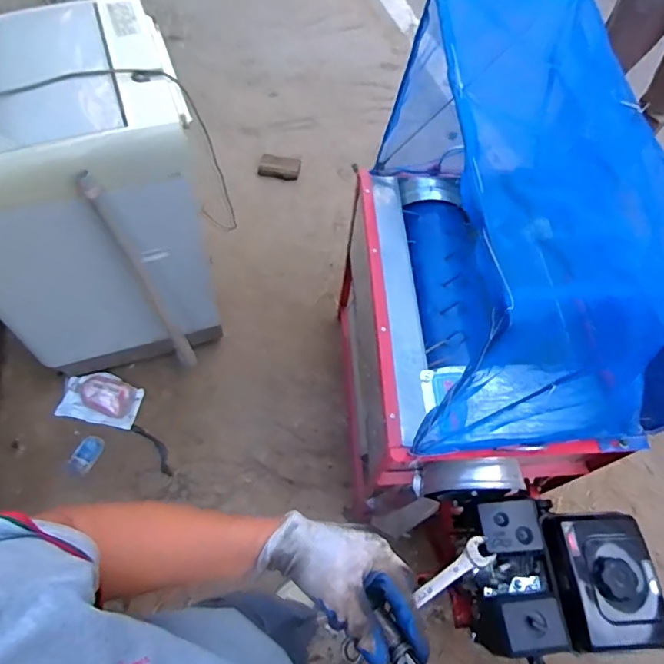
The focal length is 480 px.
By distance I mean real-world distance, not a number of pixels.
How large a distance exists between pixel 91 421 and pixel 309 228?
3.538 ft

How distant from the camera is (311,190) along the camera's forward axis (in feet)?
7.166

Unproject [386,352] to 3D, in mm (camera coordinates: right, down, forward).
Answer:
(113, 42, 988)

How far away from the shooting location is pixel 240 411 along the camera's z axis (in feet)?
5.762

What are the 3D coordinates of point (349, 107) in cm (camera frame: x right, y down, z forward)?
(9.3, -120.0, 257.0)

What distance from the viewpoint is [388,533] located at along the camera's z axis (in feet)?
4.324

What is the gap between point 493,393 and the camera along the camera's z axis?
0.948m

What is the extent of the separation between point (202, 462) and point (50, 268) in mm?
744

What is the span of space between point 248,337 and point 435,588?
56.67 inches

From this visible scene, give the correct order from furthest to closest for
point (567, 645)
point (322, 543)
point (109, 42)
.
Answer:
point (109, 42)
point (567, 645)
point (322, 543)

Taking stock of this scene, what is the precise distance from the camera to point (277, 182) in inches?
84.82

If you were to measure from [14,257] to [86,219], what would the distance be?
0.197 metres

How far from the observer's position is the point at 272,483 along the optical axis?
158.6 cm

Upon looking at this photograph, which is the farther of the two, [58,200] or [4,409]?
[4,409]

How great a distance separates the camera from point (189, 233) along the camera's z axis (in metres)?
1.243

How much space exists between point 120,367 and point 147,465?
15.07 inches

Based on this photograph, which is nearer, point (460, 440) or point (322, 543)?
point (322, 543)

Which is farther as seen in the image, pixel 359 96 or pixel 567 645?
pixel 359 96

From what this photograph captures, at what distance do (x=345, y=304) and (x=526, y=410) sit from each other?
0.894m

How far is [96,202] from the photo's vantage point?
1023mm

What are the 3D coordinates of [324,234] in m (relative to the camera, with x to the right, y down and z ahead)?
(-0.030, -0.403, 1.989)

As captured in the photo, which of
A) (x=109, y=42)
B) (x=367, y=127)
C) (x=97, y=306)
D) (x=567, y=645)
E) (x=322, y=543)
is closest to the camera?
(x=322, y=543)

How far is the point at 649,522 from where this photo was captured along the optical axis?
150.2 centimetres
